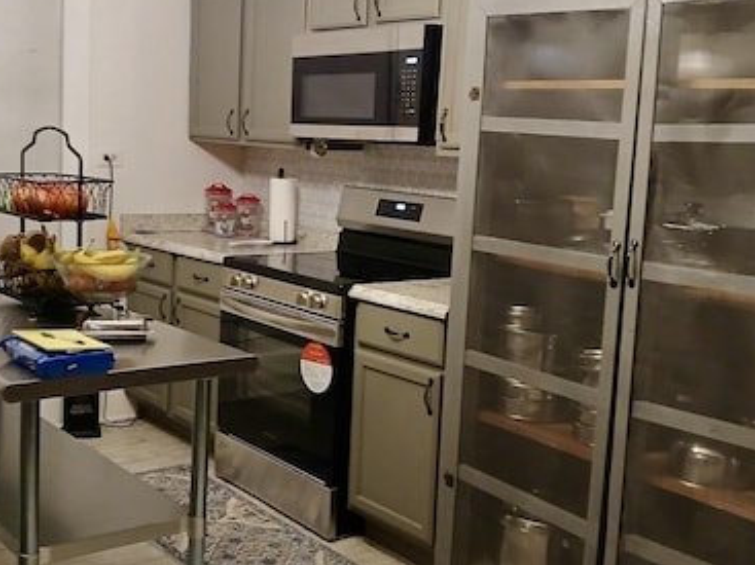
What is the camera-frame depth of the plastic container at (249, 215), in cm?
520.7
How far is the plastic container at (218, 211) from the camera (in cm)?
523.4
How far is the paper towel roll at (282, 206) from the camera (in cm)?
484.8
